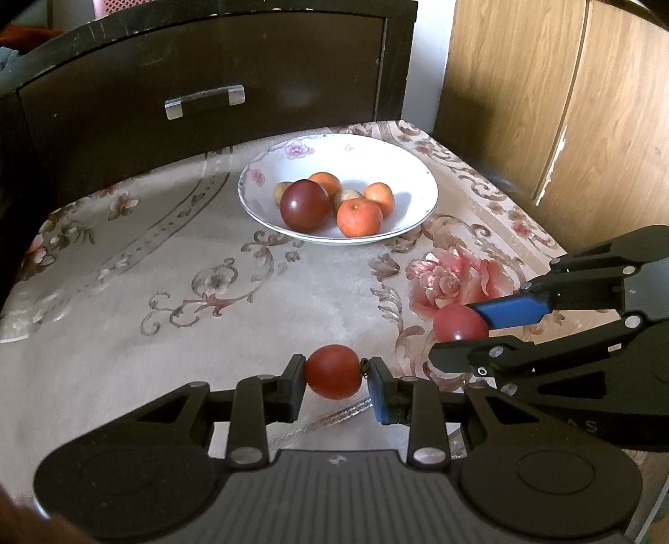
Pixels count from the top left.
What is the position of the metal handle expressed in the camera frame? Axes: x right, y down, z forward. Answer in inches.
(-4.1, -7.9, 10.3)

